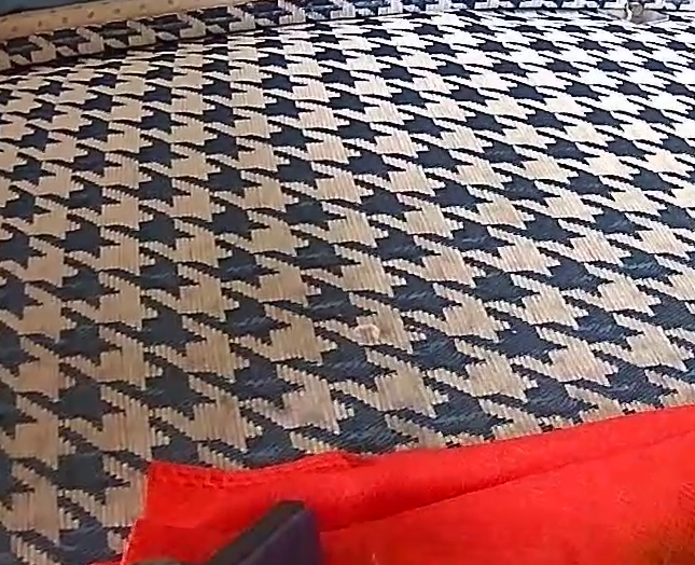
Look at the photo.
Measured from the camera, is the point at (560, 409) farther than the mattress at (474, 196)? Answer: No
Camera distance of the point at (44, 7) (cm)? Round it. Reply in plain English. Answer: The point at (44, 7) has a depth from the camera of 37 cm.
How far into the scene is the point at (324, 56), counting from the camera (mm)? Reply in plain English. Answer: The camera is separated from the point at (324, 56) by 346 mm.
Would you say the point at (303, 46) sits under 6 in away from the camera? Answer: No
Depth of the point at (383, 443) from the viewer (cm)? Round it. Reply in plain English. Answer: From the lens, the point at (383, 443) is about 20 cm away.
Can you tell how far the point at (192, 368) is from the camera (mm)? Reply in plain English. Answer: In this image, the depth of the point at (192, 368) is roughly 215 mm.
